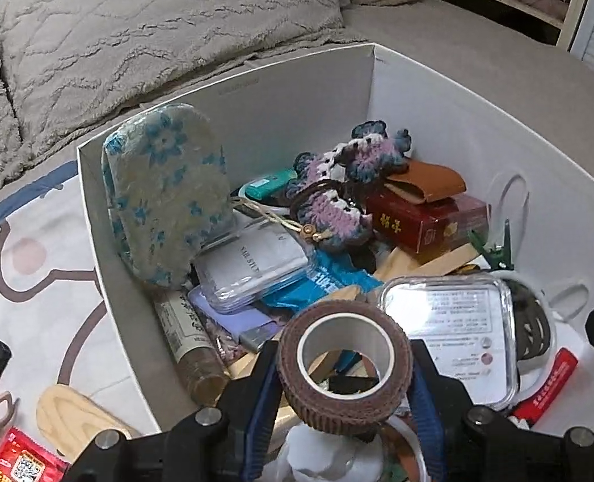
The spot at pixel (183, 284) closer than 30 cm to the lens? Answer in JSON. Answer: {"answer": true}
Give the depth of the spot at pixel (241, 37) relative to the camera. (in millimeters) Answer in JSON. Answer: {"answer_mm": 537}
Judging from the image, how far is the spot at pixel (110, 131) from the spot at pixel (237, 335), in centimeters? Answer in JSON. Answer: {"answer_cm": 16.1}
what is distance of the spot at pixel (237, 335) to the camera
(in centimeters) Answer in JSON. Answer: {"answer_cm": 19.1}
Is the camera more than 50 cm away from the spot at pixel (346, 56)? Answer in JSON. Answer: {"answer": false}
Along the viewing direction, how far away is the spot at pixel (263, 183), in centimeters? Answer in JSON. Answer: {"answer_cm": 29.4}
